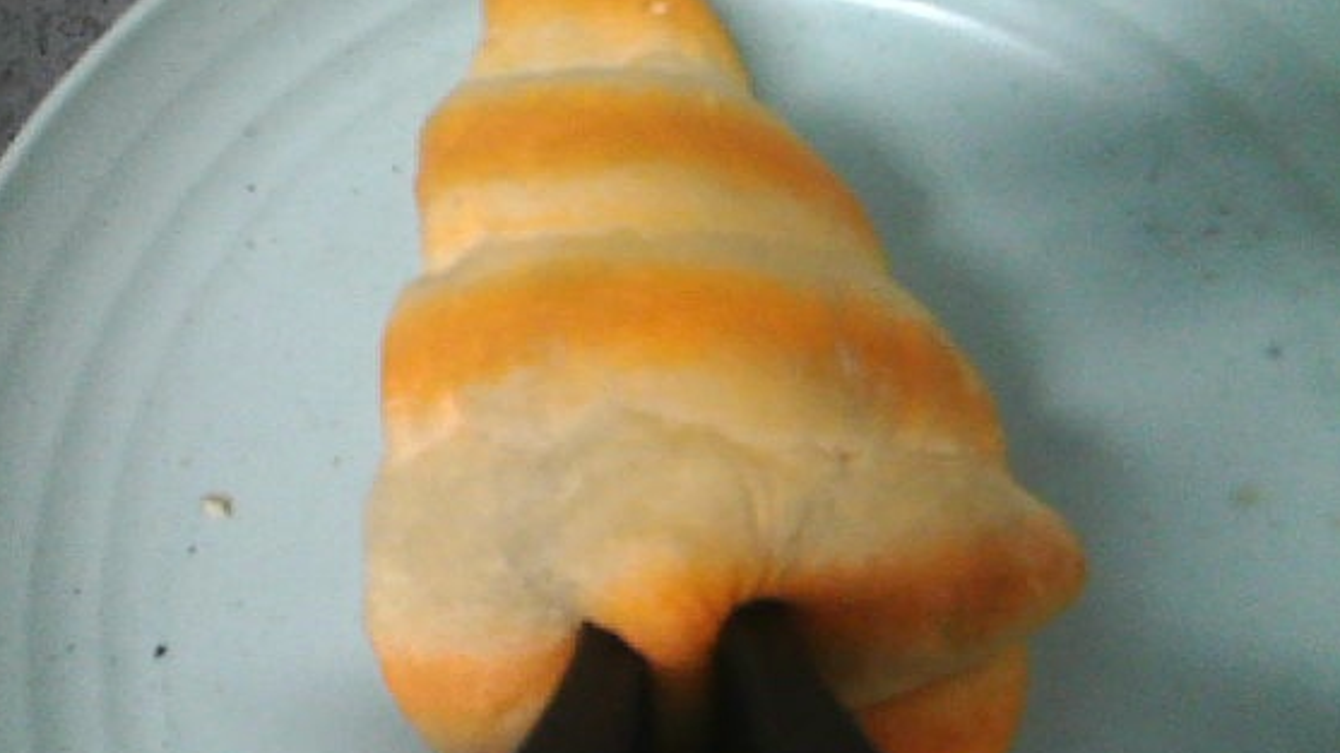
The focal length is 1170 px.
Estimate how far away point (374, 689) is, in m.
0.148
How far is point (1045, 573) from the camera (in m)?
0.124
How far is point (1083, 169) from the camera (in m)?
0.152
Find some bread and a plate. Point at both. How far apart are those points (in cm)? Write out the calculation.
Bread: pixel (672, 405), depth ≈ 11.2 cm
Plate: pixel (1139, 126), depth ≈ 14.9 cm
Offset across the image ≈ 6.7 cm
Depth offset = 14.9 - 11.2 = 3.7 cm
Total distance = √(offset across the image² + depth offset²) = √(6.7² + 3.7²) = 7.7 cm
